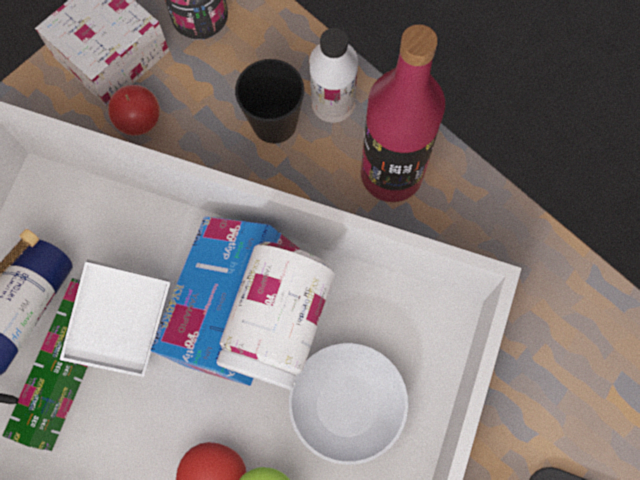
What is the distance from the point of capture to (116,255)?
927 millimetres

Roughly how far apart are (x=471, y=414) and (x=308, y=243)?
28.4cm

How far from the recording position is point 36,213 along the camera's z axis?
0.94 metres

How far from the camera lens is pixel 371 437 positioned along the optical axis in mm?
852

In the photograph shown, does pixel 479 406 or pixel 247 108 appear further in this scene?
pixel 247 108

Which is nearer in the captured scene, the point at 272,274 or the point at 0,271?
the point at 272,274

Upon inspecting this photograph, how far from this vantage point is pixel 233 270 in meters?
0.83

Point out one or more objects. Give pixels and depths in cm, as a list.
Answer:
- bottle (402, 120): 75.1 cm
- jar (276, 314): 73.9 cm

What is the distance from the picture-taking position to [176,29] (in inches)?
39.63

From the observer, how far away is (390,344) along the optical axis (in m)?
0.89

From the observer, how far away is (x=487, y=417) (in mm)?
871

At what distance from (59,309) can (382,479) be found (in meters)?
0.40

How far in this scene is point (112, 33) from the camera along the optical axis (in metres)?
0.94

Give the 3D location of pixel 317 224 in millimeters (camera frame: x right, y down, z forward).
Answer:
(-3, -17, 844)

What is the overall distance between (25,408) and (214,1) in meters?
0.51

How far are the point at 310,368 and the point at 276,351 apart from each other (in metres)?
0.13

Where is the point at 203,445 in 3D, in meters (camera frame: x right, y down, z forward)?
(-0.119, 0.211, 0.810)
